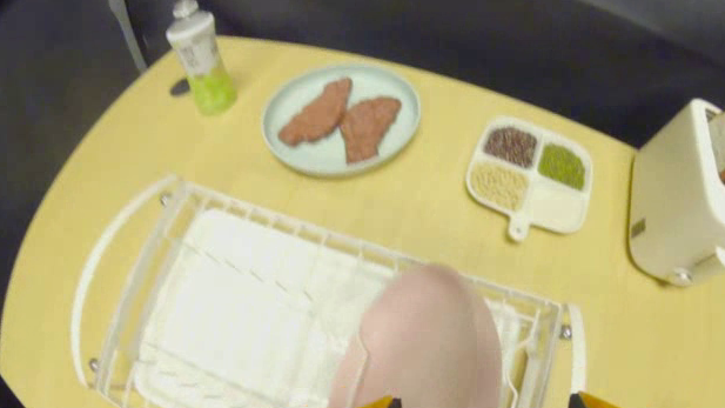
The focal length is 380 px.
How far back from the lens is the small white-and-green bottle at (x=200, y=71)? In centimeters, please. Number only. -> 45.4
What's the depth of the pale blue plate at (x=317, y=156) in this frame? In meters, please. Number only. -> 0.468
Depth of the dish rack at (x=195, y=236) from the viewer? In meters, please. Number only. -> 0.416
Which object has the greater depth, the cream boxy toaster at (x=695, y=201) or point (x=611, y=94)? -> point (x=611, y=94)
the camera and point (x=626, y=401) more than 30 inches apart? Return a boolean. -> false
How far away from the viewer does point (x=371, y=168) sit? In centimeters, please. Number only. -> 44.9
